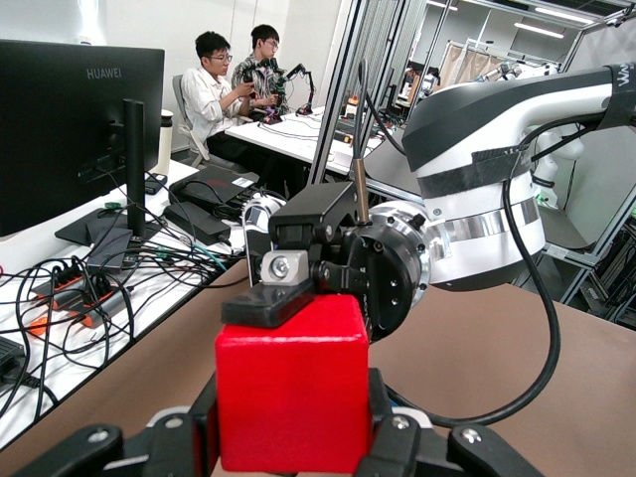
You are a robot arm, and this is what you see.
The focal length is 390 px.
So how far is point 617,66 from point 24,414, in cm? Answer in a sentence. A straight line from point 617,66 to point 24,414 would be 77.9 cm long.
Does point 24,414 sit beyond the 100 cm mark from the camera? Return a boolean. false
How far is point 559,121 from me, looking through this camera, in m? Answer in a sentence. The distance between the lens and point 559,121 is 0.297 m.
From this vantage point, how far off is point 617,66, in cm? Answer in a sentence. Point 617,66 sits 28.5 cm from the camera.
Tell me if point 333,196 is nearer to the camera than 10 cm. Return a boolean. false
